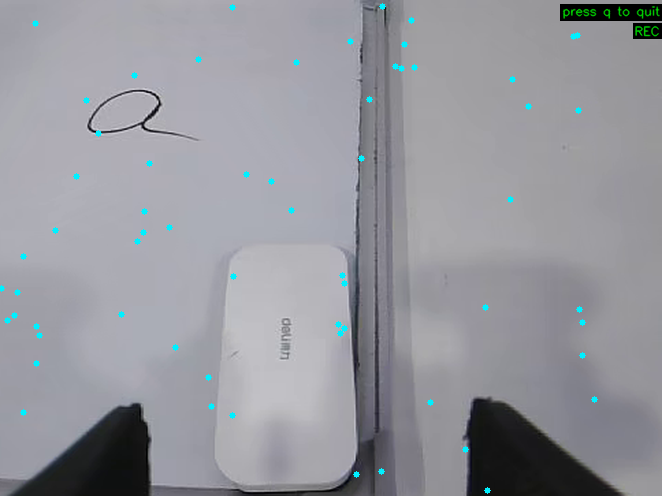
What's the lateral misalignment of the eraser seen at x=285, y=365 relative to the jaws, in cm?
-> 0.6 cm to the left
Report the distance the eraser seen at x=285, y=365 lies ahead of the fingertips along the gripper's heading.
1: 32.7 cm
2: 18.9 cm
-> 2
